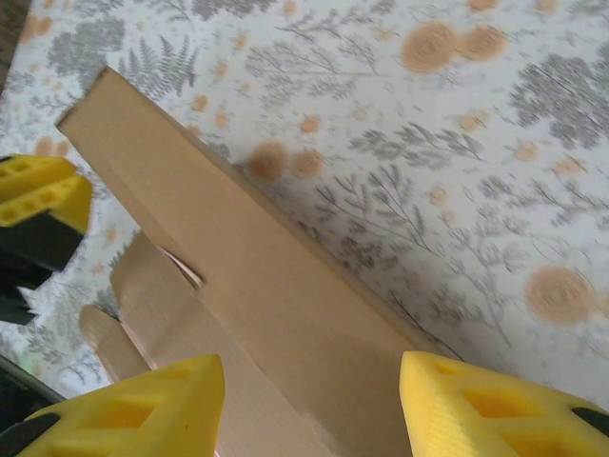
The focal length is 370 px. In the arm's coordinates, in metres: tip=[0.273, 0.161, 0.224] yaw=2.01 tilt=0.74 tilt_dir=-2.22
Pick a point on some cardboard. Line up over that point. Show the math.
Cardboard: at (301, 328)
Going straight down, the gripper lands at: (367, 346)
Error right in the image ≈ -0.027 m
Error up in the image ≈ 0.006 m
Image right, in the arm's axes = (cos(yaw), sin(yaw)) = (cos(2.01), sin(2.01)) = (-0.425, 0.905)
Image up, in the arm's axes = (-sin(yaw), cos(yaw)) = (-0.905, -0.425)
Move = error right × image right + error up × image up = -0.027 × (-0.425, 0.905) + 0.006 × (-0.905, -0.425) = (0.006, -0.027) m
New position = tip + move = (0.273, 0.161) + (0.006, -0.027) = (0.279, 0.134) m
Distance to move = √(0.006² + (-0.027)²) = 0.028 m
Lined up before the move (within 0.02 m)? 0.028 ≥ 0.02, so no
